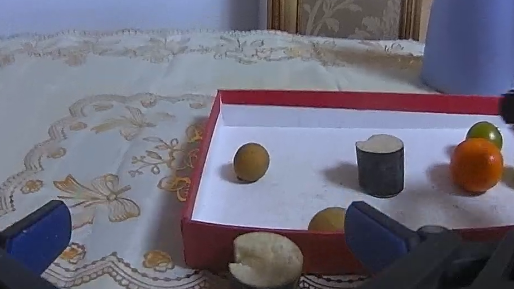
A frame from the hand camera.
**Question:** Before I do anything, I need to know how wide the small yellowish-brown round fruit at pixel 252,159 is.
**Answer:** 25 mm.

**Question:** Distance between the red tray at pixel 308,131 and the small yellowish-brown round fruit at pixel 252,159 please
**Answer:** 92 mm.

**Question:** What's nearer the camera in this picture, the red tray at pixel 308,131 or the small yellowish-brown round fruit at pixel 252,159?
**Answer:** The small yellowish-brown round fruit.

